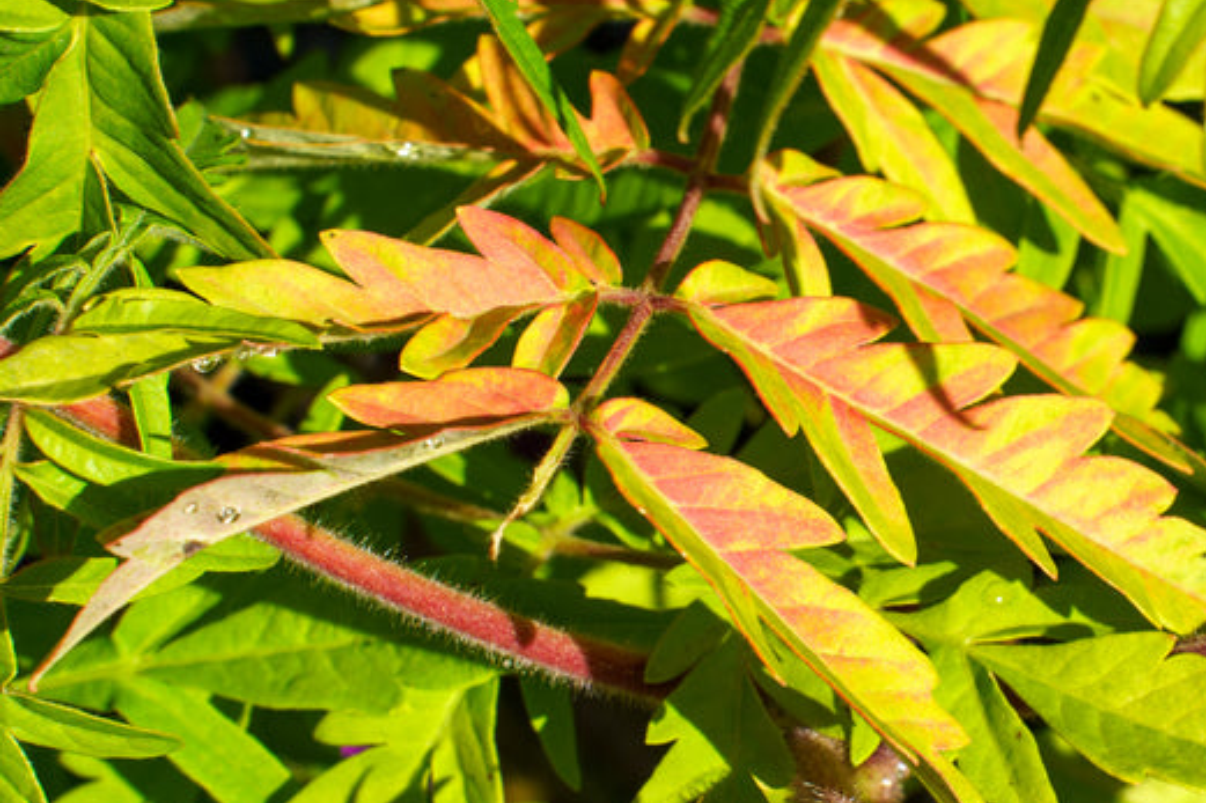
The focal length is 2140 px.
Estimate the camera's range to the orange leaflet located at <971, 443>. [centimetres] Approx. 29.2 centimeters
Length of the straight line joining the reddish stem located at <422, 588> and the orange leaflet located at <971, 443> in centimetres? Approx. 7.9 centimeters
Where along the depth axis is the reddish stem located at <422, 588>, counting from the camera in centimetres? Approx. 29.9 centimeters
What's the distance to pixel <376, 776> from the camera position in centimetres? Approx. 33.2 centimeters
